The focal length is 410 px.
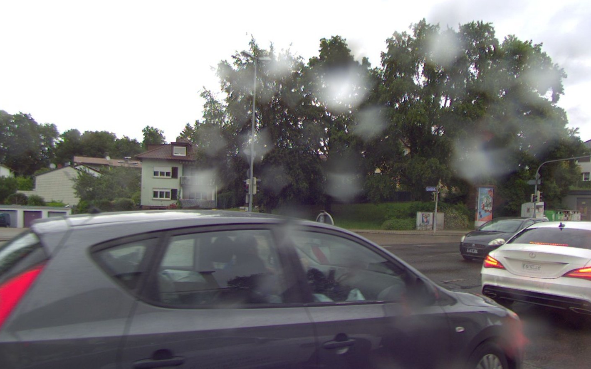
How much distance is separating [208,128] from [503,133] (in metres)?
24.6

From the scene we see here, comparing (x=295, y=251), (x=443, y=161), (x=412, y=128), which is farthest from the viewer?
(x=412, y=128)

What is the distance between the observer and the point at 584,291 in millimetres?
5347

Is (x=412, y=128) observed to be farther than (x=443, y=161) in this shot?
Yes

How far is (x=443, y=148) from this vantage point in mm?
33231

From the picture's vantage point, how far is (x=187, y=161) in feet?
176

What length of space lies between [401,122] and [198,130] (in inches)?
646

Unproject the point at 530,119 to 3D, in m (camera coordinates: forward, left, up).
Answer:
(36.88, -20.29, 5.41)

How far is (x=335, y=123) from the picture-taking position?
132 feet

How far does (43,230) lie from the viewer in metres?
1.67

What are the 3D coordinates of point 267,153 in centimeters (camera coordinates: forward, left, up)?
(3488, 245, 248)

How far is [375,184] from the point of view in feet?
111

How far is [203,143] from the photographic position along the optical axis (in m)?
35.7

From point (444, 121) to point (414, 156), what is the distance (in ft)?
10.9

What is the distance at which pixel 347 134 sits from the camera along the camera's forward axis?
131 ft

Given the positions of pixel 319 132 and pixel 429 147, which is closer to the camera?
pixel 429 147

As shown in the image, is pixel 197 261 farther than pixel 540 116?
No

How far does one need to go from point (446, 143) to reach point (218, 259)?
32.0 m

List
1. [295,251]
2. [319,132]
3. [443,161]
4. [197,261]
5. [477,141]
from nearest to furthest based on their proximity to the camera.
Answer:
[197,261]
[295,251]
[477,141]
[443,161]
[319,132]

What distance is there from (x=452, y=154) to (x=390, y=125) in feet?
17.0

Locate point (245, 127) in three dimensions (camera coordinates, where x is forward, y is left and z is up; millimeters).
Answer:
(35462, 4375, 4664)

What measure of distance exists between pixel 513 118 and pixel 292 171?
68.8ft

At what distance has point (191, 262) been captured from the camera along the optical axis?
10.9 feet
